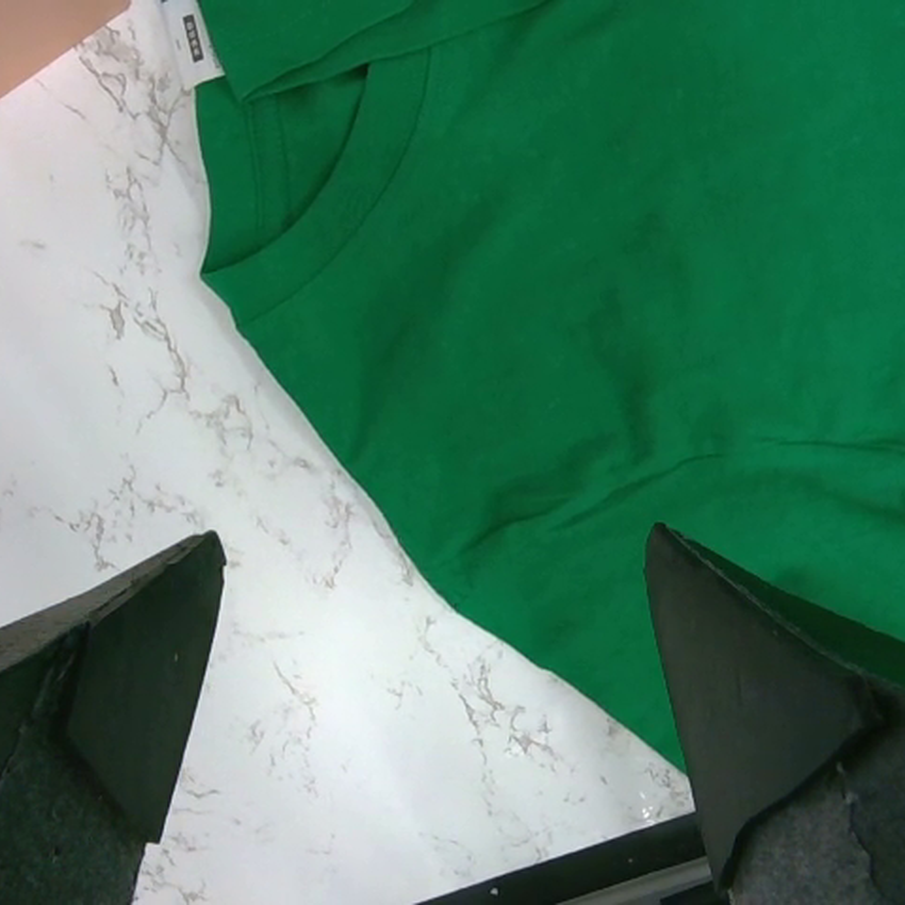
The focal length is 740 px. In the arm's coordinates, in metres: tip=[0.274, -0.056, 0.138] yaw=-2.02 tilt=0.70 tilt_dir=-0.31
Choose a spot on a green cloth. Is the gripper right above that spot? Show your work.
Green cloth: pixel (592, 272)
Spot straight below the gripper: (474, 444)
Offset right in the image ≈ 0.041 m
Offset up in the image ≈ 0.061 m
Image right, in the arm's axes = (cos(yaw), sin(yaw)) = (cos(-2.02), sin(-2.02)) = (-0.434, -0.901)
Image up, in the arm's axes = (-sin(yaw), cos(yaw)) = (0.901, -0.434)
Move = offset right * image right + offset up * image up = 0.041 * (-0.434, -0.901) + 0.061 * (0.901, -0.434) = (0.037, -0.063) m
Goal = tip + move = (0.274, -0.056) + (0.037, -0.063) = (0.311, -0.119) m
Distance to move = sqrt(0.037^2 + (-0.063)^2) = 0.073 m
Lined up (within 0.02 m)? 0.073 >= 0.02, so no
